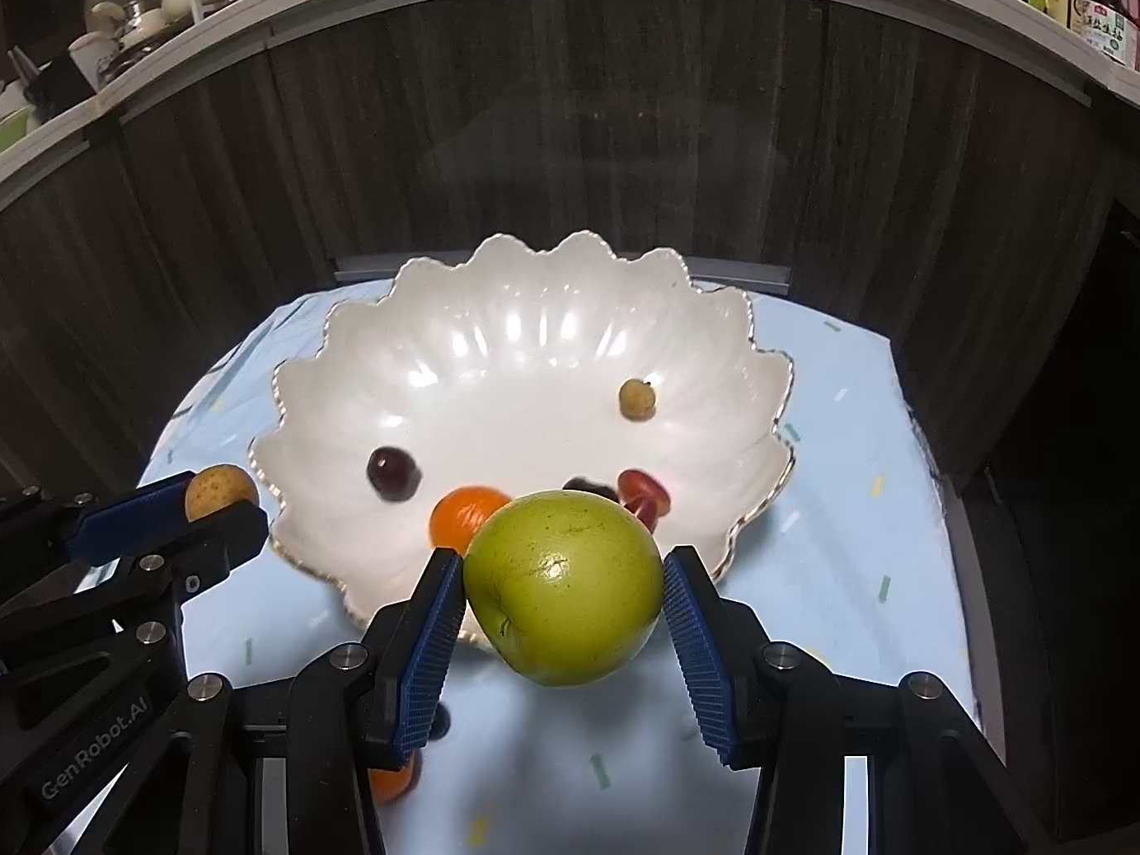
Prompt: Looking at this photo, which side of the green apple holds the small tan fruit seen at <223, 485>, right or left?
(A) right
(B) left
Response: B

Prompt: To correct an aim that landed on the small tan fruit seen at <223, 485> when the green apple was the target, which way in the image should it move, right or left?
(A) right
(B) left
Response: A

